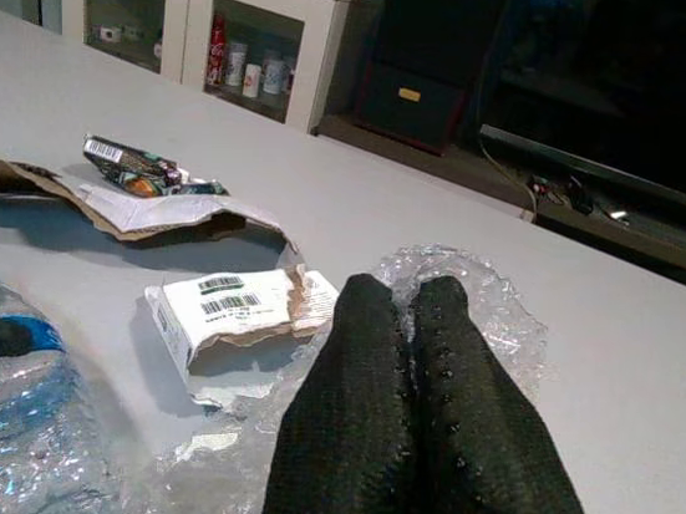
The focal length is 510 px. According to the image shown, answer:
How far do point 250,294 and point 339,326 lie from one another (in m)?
0.209

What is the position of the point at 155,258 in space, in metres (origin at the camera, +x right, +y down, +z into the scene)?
(-0.131, 0.001, 0.357)

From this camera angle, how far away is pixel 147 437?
0.223 meters

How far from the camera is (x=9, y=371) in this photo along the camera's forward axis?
0.624 ft

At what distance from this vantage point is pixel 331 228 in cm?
46.2

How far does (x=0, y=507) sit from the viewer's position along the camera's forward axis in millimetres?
167

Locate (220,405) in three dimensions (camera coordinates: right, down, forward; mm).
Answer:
(-58, 71, 243)

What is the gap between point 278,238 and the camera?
0.423 metres

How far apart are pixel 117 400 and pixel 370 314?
7.97 inches

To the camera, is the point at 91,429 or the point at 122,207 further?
the point at 122,207

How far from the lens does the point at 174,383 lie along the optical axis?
257 millimetres

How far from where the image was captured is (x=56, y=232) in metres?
0.355

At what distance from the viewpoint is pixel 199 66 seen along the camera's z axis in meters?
1.230

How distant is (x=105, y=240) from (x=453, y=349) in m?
0.344

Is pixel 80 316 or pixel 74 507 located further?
pixel 80 316

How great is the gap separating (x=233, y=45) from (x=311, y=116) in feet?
0.923

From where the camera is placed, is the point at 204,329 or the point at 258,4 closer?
the point at 204,329

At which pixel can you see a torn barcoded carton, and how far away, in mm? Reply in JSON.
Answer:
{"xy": [230, 319], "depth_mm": 259}
